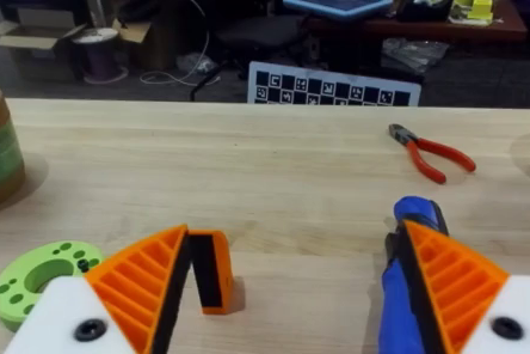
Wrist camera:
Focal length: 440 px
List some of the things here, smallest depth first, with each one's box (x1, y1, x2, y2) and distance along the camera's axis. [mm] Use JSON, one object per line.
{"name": "red-handled pliers", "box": [389, 124, 476, 184], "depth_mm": 544}
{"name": "cable spool", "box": [73, 28, 129, 85], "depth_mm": 2877}
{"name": "cardboard box", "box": [112, 0, 183, 71], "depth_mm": 3035}

